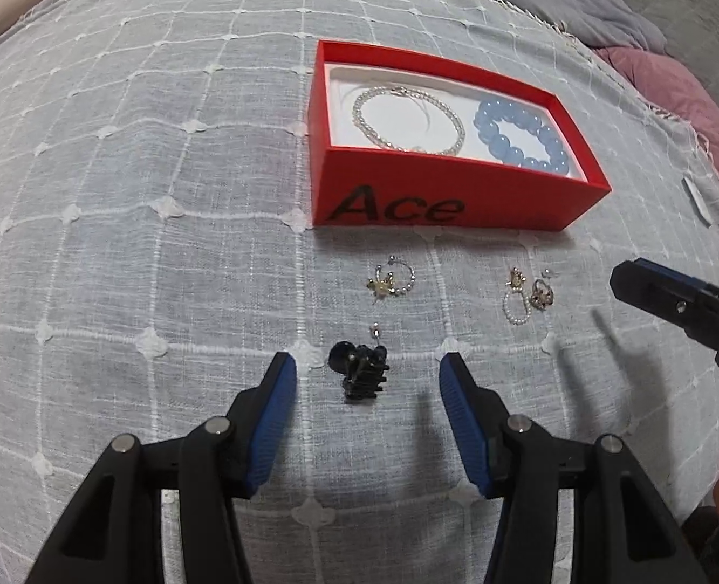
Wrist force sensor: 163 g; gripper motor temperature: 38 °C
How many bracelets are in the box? Two bracelets.
What's the distance from my viewpoint to the spot at (189, 55)? approx. 204 millimetres
So how far away from us is the black hair clip at pixel (359, 372) in this picture? approx. 125 millimetres
Depth of the spot at (499, 290) from the viewer? approx. 176 millimetres
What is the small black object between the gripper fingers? It is a small claw-style hair clip.
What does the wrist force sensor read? 163 g
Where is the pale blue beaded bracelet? It is in the red box, next to a clear beaded bracelet.
